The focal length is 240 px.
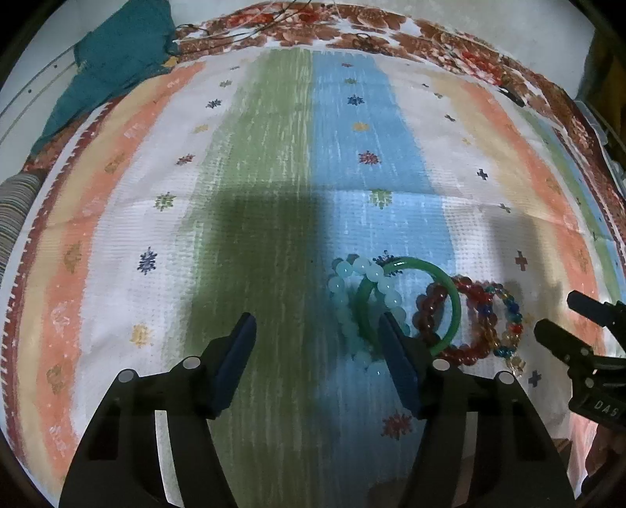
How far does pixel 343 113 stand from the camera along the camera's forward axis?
0.250 m

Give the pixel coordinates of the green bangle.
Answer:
(456, 304)

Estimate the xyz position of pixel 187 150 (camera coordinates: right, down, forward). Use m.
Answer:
(-0.140, -0.117, 0.214)

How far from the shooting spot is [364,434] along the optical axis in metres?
0.123

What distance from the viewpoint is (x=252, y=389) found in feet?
0.428

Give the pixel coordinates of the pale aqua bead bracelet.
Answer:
(341, 291)

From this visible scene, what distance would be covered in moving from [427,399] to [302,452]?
103 millimetres

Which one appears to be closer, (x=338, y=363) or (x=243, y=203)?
(x=338, y=363)

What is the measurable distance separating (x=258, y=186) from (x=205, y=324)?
12.0 cm

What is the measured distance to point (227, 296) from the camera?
0.155 metres

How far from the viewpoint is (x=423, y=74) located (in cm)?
33.9

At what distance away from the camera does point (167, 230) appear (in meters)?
0.172

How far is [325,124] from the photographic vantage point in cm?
23.9

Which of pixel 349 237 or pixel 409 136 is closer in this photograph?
pixel 349 237

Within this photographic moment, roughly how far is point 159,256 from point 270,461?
0.169 m

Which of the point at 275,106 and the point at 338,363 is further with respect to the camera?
the point at 275,106

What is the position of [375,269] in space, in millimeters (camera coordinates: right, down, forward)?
(42, 9, 171)

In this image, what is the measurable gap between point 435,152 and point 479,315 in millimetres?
179

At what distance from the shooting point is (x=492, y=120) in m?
0.293
